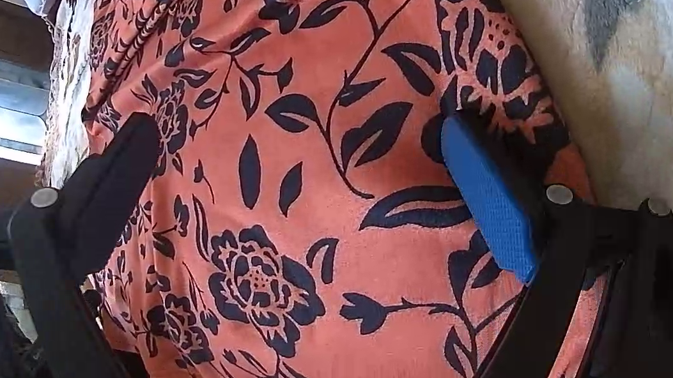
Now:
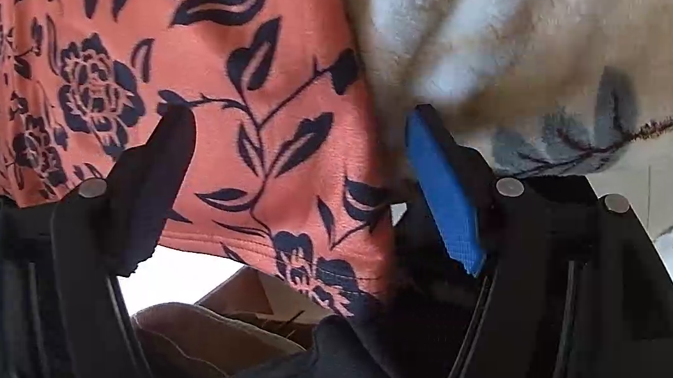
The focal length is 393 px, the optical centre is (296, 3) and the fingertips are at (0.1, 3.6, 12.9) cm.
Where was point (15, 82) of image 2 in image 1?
[153, 257]
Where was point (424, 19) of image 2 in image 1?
out of view
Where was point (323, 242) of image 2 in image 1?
out of view
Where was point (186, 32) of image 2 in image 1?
[384, 235]
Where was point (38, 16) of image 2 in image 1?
[182, 196]
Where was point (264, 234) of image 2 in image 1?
out of view
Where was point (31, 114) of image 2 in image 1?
[173, 294]
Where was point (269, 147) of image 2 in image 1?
[485, 350]
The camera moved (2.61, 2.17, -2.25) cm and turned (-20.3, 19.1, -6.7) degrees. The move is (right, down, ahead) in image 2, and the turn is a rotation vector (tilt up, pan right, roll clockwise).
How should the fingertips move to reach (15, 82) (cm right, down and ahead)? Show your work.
Same point in image 1: (153, 257)
Lens distortion: too large to triangulate
Depth ~ 23.2 cm
Right of the camera ~ -20.9 cm
Down from the camera ~ 5.8 cm
Offset = (right, down, depth) - fingertips = (-20.9, 5.8, 23.2) - (0.1, 3.6, 12.9) = (-21.0, 2.2, 10.3) cm
Between the fingers? no
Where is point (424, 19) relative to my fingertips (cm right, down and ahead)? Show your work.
Same point in image 1: out of view, so can't triangulate
Depth ~ 11.7 cm
Right of the camera ~ 4.0 cm
Down from the camera ~ 0.5 cm
Offset = (right, down, depth) - fingertips = (4.0, 0.5, 11.7) - (0.1, 3.6, 12.9) = (3.9, -3.1, -1.2) cm
Between the fingers? no
